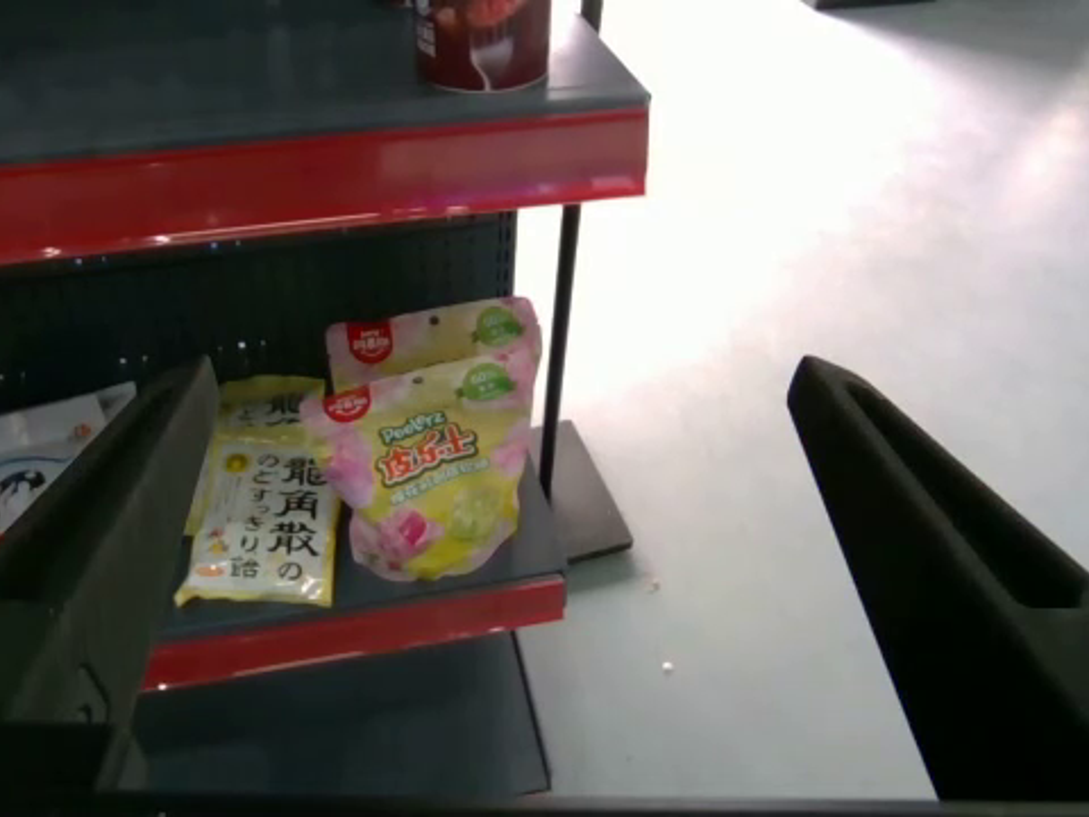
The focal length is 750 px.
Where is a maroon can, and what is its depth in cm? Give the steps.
Location: (482, 37)
Edges: (418, 45), (547, 45)
Apparent span = 547 - 418 = 129 px
True span ≈ 6.1 cm
Distance = focal length · true span / apparent span = 750 · 6.1 / 129 = 35.5 cm
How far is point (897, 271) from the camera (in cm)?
199.1
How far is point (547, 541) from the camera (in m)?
0.707
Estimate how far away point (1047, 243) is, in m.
2.071
